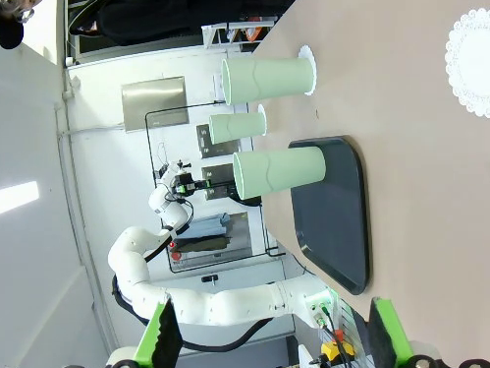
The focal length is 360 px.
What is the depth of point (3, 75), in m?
2.259
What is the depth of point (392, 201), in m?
0.454
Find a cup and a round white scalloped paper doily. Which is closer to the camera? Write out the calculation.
Cup: at (262, 172), depth ≈ 60.5 cm
Round white scalloped paper doily: at (485, 56), depth ≈ 25.0 cm
Compare the depths: 25.0 < 60.5
Answer: round white scalloped paper doily
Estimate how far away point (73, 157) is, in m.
3.883
